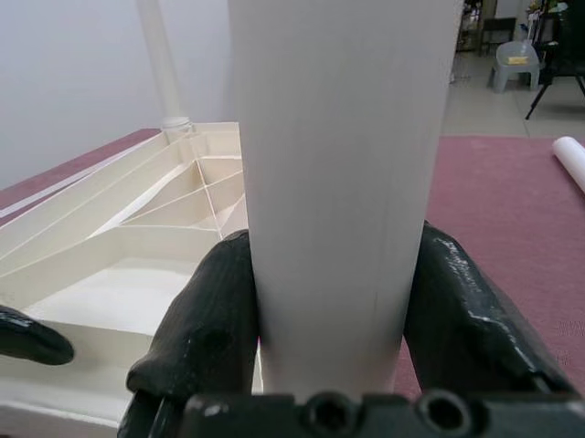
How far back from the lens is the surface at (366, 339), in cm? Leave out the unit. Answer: 7.3
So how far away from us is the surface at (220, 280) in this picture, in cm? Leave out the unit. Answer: 6.8
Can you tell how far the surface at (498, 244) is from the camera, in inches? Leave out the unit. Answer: 12.4
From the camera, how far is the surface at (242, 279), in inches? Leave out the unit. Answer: 2.8
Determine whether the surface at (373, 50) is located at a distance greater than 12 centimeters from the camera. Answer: no
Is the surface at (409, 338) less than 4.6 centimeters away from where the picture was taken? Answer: no
